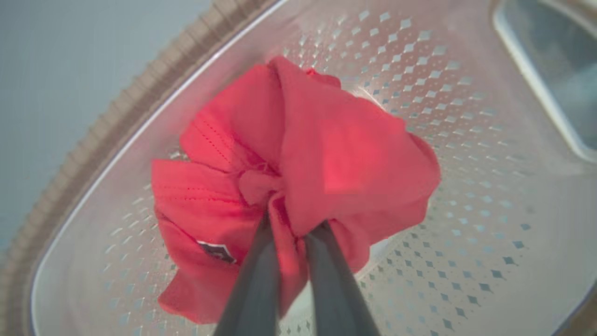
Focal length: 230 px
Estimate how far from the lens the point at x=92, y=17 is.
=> Roughly 0.203 metres.
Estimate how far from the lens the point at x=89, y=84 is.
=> Roughly 0.213 metres.
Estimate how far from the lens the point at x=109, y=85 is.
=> Roughly 0.214 metres.
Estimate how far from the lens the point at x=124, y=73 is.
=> Roughly 0.214 metres.
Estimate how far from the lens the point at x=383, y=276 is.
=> Roughly 0.197 metres.
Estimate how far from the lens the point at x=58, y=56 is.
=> Roughly 0.205 metres.
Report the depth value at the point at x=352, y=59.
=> Roughly 0.150 metres.
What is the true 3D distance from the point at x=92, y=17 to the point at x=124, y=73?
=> Roughly 0.061 metres.
